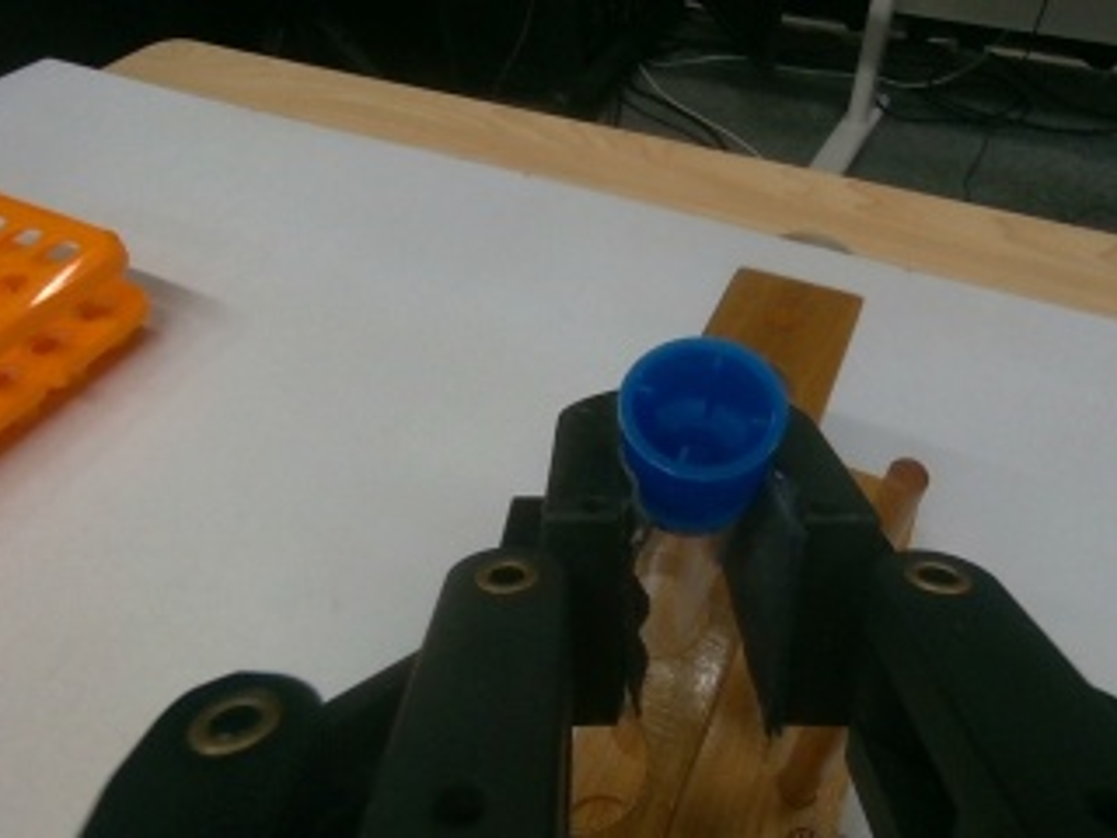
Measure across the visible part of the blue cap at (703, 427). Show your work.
Actual size ≈ 2.2 cm
Edge pixels: (703, 340), (703, 532)
Size in pixels = 532 − 340 = 192 px
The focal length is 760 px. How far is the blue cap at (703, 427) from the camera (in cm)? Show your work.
Distance from the camera = focal length × actual size / size in pixels = 760 × 2.2 / 192 = 8.7 cm
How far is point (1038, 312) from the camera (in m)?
0.319
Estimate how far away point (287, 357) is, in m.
0.319
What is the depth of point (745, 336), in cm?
19.2
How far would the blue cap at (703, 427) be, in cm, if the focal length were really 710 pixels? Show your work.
Distance from the camera = focal length × actual size / size in pixels = 710 × 2.2 / 192 = 8.1 cm
